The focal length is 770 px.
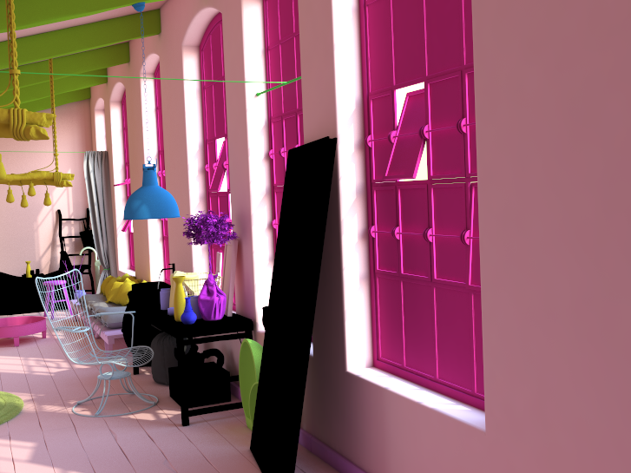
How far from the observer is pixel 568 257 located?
3.04m

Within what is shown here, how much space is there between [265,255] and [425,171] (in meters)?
5.76

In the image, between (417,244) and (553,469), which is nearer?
(553,469)

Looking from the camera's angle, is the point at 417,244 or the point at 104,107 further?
the point at 104,107

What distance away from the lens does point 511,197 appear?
132 inches

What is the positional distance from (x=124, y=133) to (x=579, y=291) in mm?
10962

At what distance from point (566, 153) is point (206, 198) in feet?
19.5

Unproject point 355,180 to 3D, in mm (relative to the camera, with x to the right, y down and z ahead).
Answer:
(260, -361, 4992)

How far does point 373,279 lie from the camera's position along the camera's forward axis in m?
5.02

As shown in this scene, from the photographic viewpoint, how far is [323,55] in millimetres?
5038

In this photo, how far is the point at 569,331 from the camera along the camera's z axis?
10.0 ft

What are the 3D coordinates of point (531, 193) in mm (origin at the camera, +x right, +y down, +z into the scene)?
(912, -180, 3221)

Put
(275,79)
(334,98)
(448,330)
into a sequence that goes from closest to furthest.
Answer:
1. (448,330)
2. (334,98)
3. (275,79)

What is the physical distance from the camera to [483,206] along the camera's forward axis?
11.6ft

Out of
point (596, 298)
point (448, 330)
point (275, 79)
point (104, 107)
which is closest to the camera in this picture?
point (596, 298)

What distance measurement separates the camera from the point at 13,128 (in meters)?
4.88

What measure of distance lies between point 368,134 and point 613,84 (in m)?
2.32

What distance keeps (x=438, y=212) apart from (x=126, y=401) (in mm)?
4195

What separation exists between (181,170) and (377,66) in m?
4.29

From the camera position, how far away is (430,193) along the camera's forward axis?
432cm

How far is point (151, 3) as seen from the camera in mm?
8730

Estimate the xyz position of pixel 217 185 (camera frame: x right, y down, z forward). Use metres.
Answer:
(-1.00, -0.53, 7.92)

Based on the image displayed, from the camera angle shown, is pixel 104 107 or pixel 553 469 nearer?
pixel 553 469
